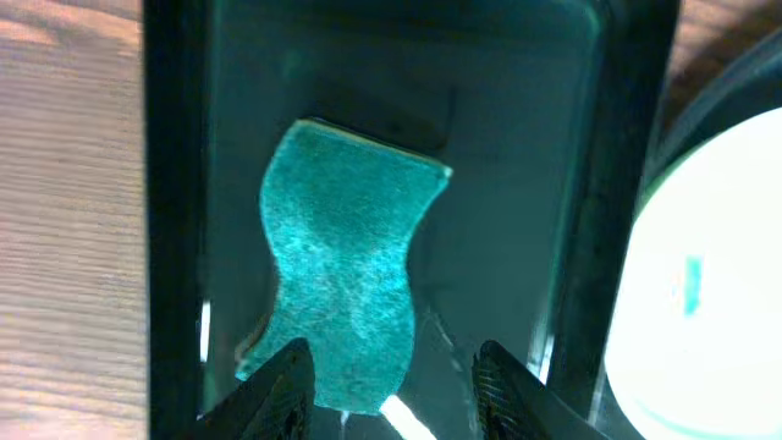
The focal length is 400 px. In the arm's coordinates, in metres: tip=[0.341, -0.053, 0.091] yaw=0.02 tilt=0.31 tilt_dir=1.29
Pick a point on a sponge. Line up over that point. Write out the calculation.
Sponge: pixel (348, 263)
Spot straight below the gripper: (375, 271)
Error right in the picture ≈ -0.011 m
Error up in the picture ≈ 0.004 m
Picture right, in the arm's axes = (cos(yaw), sin(yaw)) = (cos(0.02), sin(0.02)) = (1.000, 0.020)
Picture up, in the arm's axes = (-sin(yaw), cos(yaw)) = (-0.020, 1.000)
Move = error right * picture right + error up * picture up = -0.011 * (1.000, 0.020) + 0.004 * (-0.020, 1.000) = (-0.011, 0.004) m
Goal = tip + move = (0.341, -0.053) + (-0.011, 0.004) = (0.330, -0.049) m
Distance to move = sqrt((-0.011)^2 + 0.004^2) = 0.012 m
Lined up before the move (within 0.02 m)? 0.012 < 0.02, so yes
